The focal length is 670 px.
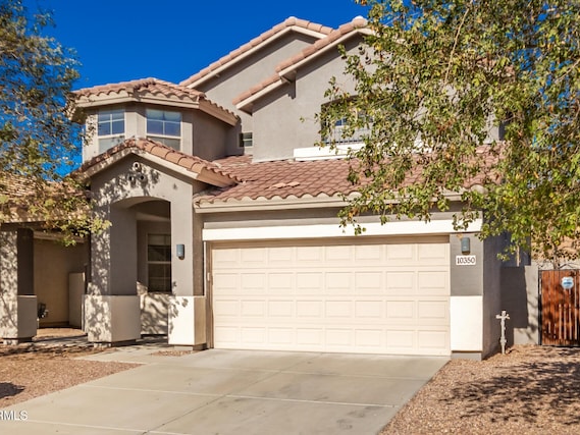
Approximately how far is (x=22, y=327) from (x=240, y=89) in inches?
378

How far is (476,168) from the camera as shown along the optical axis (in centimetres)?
708

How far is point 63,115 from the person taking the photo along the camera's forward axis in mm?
13542

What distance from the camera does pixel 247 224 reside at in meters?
14.0

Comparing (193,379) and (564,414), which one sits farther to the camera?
(193,379)

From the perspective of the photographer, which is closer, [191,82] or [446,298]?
[446,298]

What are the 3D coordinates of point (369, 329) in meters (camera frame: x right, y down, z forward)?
(1.57, 2.22, 13.23)

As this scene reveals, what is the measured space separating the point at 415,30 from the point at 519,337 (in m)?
9.56

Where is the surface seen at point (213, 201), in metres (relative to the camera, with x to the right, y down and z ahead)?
(-1.58, -0.34, 13.79)

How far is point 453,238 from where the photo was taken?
12.4 metres

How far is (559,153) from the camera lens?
6444mm

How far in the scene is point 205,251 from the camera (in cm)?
1429

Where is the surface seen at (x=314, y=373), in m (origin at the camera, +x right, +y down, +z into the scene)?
(0.41, 2.59, 11.07)

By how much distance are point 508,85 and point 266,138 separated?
11.3 metres

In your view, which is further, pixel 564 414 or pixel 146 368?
pixel 146 368

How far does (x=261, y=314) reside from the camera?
14040 mm

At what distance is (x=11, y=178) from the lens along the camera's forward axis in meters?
13.1

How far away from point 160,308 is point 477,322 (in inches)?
364

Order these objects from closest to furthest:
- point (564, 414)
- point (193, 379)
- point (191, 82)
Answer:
point (564, 414) → point (193, 379) → point (191, 82)

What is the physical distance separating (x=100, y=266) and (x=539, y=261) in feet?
48.2

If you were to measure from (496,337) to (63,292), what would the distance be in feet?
44.9

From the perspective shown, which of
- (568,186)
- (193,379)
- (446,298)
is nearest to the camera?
(568,186)

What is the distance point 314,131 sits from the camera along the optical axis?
1676 cm
